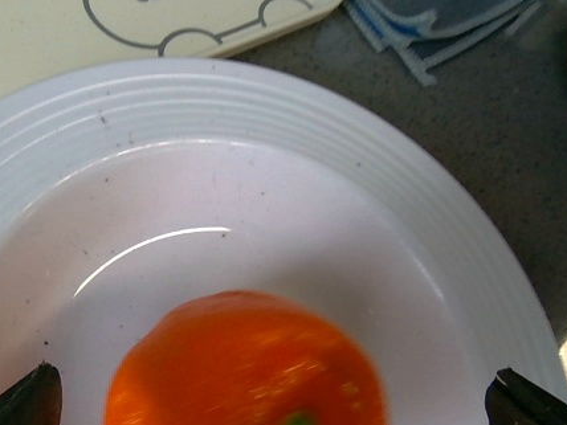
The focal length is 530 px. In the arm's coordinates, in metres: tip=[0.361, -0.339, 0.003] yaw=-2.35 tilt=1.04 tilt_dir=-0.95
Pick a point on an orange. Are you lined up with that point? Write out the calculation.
Orange: pixel (247, 424)
Spot straight below the gripper: (246, 399)
Error right in the picture: about 0.001 m
Error up in the picture: about -0.005 m
Picture right, in the arm's axes = (cos(yaw), sin(yaw)) = (cos(-2.35), sin(-2.35)) = (-0.703, -0.711)
Picture up, in the arm's axes = (-sin(yaw), cos(yaw)) = (0.711, -0.703)
Move = error right * picture right + error up * picture up = 0.001 * (-0.703, -0.711) + (-0.005) * (0.711, -0.703) = (-0.004, 0.003) m
Goal = tip + move = (0.361, -0.339) + (-0.004, 0.003) = (0.357, -0.336) m
Length of the move = sqrt((-0.004)^2 + 0.003^2) = 0.005 m
Lined up (within 0.02 m)? 0.005 < 0.02, so yes
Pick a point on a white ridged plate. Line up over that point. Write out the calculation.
White ridged plate: pixel (114, 192)
Spot straight below the gripper: (246, 399)
Error right in the picture: about -0.031 m
Error up in the picture: about 0.069 m
Picture right, in the arm's axes = (cos(yaw), sin(yaw)) = (cos(-2.35), sin(-2.35)) = (-0.703, -0.711)
Picture up, in the arm's axes = (-sin(yaw), cos(yaw)) = (0.711, -0.703)
Move = error right * picture right + error up * picture up = -0.031 * (-0.703, -0.711) + 0.069 * (0.711, -0.703) = (0.071, -0.026) m
Goal = tip + move = (0.361, -0.339) + (0.071, -0.026) = (0.432, -0.365) m
Length of the move = sqrt(0.071^2 + (-0.026)^2) = 0.076 m
Already lined up (within 0.02 m)? 0.076 >= 0.02, so no
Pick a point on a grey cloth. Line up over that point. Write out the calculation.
Grey cloth: pixel (424, 3)
Spot straight below the gripper: (246, 399)
Error right in the picture: about 0.105 m
Error up in the picture: about 0.213 m
Picture right, in the arm's axes = (cos(yaw), sin(yaw)) = (cos(-2.35), sin(-2.35)) = (-0.703, -0.711)
Picture up, in the arm's axes = (-sin(yaw), cos(yaw)) = (0.711, -0.703)
Move = error right * picture right + error up * picture up = 0.105 * (-0.703, -0.711) + 0.213 * (0.711, -0.703) = (0.078, -0.224) m
Goal = tip + move = (0.361, -0.339) + (0.078, -0.224) = (0.439, -0.563) m
Length of the move = sqrt(0.078^2 + (-0.224)^2) = 0.237 m
Already lined up (within 0.02 m)? 0.237 >= 0.02, so no
